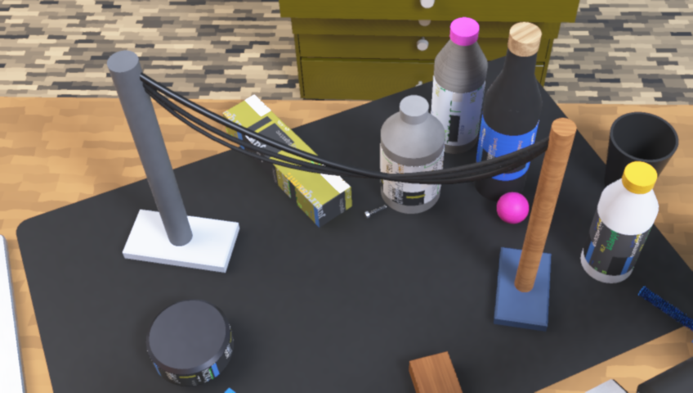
distance camera the ball @ (512,208) 936 mm
Please tell me the depth of the cup @ (639,143) as seen from the camera. 974 mm
When you look at this photo, can you tell me which of the two, the bolt @ (666,308) or the spot at (426,70), is positioned farther away from the camera that took it? the spot at (426,70)
Give me the range from the camera to the spot at (376,209). 974 mm
Assess if the spot at (167,165) is at a larger distance from the camera than the spot at (206,21). Answer yes or no. no
Judging from the image, how far is the cup @ (639,143) from the spot at (206,21)? 1669 mm
Checking: how far is the spot at (137,305) from my camera right now? 913 mm
